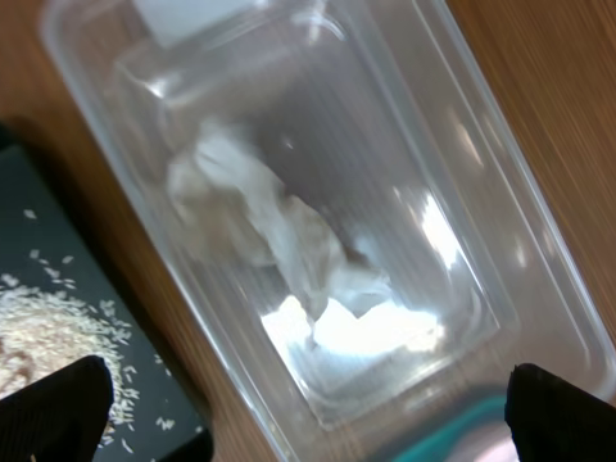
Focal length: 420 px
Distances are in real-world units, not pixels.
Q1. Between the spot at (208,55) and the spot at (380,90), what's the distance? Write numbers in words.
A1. thirteen centimetres

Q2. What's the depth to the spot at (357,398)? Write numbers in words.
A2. thirty-two centimetres

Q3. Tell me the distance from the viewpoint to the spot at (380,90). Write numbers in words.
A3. thirty-one centimetres

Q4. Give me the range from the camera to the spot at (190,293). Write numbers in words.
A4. thirty centimetres

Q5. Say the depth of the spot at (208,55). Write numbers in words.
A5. thirty centimetres

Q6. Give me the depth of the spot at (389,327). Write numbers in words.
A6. thirty-two centimetres

